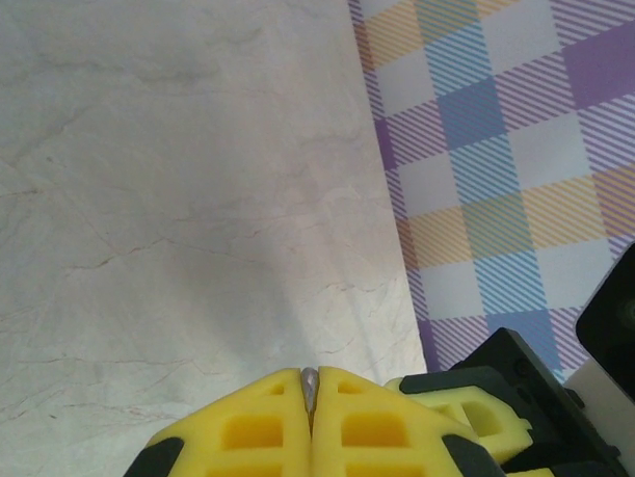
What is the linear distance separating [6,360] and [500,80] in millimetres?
658

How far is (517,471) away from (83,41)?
318 millimetres

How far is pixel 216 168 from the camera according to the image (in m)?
0.33

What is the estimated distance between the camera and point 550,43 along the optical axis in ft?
1.86

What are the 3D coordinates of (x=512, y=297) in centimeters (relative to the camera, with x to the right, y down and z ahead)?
(29.2, 8.9, 61.6)

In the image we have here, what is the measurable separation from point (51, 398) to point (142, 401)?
0.05m

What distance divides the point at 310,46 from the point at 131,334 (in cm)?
40.7

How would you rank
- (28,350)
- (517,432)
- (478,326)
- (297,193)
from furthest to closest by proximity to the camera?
(478,326) > (297,193) > (28,350) > (517,432)

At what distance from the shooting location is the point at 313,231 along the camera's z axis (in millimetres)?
431

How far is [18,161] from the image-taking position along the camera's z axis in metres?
0.21

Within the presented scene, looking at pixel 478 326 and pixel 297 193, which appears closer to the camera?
pixel 297 193

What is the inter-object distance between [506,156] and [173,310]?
53.1 cm

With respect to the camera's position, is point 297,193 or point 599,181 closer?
point 297,193

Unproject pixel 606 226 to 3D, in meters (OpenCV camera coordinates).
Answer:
(0.384, -0.017, 0.547)

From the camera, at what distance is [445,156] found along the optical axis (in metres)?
0.66

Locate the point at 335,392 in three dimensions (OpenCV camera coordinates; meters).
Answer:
(0.003, 0.030, 0.078)

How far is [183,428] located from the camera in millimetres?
65

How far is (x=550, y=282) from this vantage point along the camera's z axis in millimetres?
588

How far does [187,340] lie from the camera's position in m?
0.28

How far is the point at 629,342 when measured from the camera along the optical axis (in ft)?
0.38

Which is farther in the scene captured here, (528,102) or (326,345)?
(528,102)

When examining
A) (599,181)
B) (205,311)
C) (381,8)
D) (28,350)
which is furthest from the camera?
(381,8)
